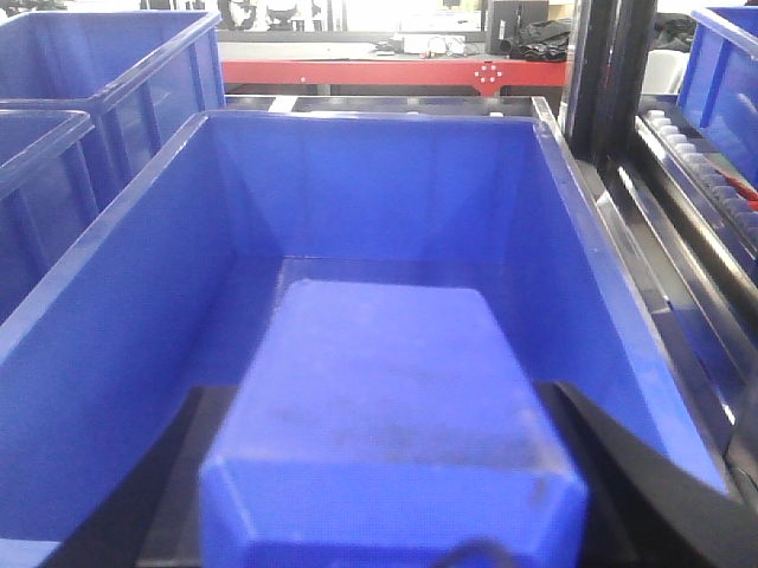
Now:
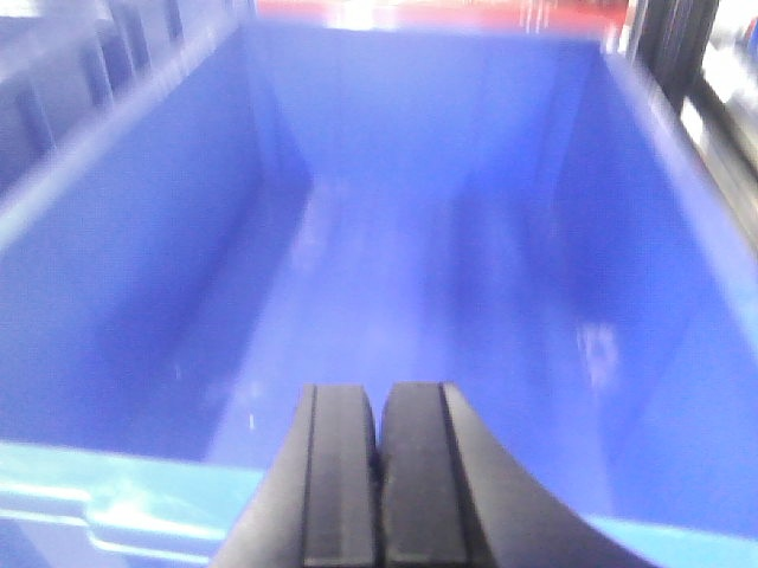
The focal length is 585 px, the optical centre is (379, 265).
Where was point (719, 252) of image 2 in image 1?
[627, 324]
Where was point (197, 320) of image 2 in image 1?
[178, 396]
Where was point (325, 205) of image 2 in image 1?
[295, 275]
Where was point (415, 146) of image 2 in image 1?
[376, 217]
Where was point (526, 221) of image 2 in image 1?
[481, 282]
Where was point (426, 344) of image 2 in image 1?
hidden
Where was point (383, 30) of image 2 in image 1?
[341, 117]
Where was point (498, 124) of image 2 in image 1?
[449, 196]
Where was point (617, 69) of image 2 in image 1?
[548, 149]
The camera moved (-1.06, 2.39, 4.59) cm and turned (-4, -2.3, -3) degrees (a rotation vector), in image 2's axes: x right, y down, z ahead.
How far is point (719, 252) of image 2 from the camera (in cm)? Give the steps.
Match in image 1: (627, 324)
Lens distortion: small
Without the rotation = (627, 324) rotated by (4, 2.3, 3) degrees = (651, 297)
Parallax in x = 651 - 719 = -68 px
Pixels from centre = 651 - 379 = 272 px
Depth = (focal length × move right - pixels from centre × move ahead) / parallax = (585 × (-1.06) - 272 × 4.59) / (-68) = (-620.1 - 1248.48) / (-68) = -1868.58 / (-68) = 27.5 cm
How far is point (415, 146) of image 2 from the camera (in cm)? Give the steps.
Match in image 1: (376, 217)
Lens distortion: small
Without the rotation = (376, 217) rotated by (4, 2.3, 3) degrees = (403, 176)
Parallax in y = 176 - 146 = 30 px
Pixels from centre = 176 - 265 = -89 px
Depth = (focal length × move down - pixels from centre × move ahead) / parallax = (585 × 2.39 - (-89) × 4.59) / 30 = (1398.15 - (-408.51)) / 30 = 1806.66 / 30 = 60.2 cm
